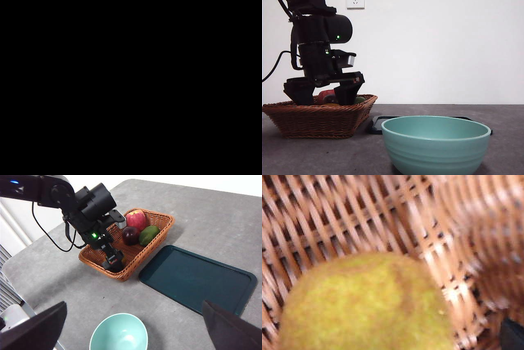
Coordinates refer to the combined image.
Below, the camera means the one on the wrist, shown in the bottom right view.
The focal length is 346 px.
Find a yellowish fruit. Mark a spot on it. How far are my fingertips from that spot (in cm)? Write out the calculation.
Where the fingertips would meet: at (375, 330), depth ~ 12.3 cm
Yellowish fruit: at (366, 348), depth ~ 9.7 cm
Ahead = object depth - fingertip depth = 9.7 - 12.3 = -2.6 cm
Right of the fingertips ~ -0.3 cm
Down from the fingertips ~ -0.1 cm
Total distance = sqrt(ahead**2 + right**2 + down**2) = sqrt((-2.6)**2 + (-0.3)**2 + (-0.1)**2) = 2.6 cm
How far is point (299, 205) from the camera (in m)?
0.139
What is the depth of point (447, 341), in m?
0.109
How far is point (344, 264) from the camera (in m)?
0.104
